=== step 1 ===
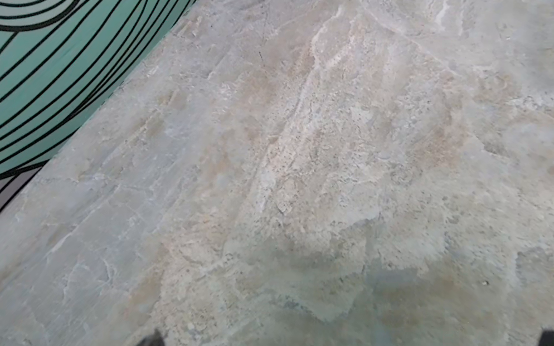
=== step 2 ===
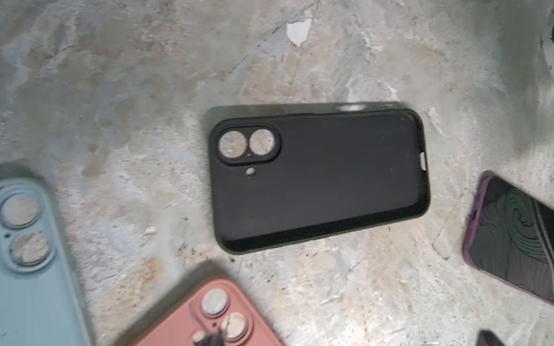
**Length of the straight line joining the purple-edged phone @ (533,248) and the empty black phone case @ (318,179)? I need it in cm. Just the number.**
19.7

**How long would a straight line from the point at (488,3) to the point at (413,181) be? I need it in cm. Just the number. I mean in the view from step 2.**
16.6

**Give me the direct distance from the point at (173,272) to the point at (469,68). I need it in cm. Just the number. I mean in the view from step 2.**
25.4

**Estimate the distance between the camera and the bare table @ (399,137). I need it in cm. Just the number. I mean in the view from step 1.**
21.8

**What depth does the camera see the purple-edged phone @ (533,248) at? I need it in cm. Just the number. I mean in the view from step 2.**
28.5

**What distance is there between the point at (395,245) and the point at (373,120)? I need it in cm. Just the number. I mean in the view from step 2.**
8.5

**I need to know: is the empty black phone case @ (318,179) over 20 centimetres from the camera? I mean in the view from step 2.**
Yes

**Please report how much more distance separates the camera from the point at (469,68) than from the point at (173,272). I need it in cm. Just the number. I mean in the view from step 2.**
5.1

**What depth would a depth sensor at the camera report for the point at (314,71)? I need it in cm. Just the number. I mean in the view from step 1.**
26.0

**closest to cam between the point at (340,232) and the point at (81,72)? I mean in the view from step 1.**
point at (340,232)

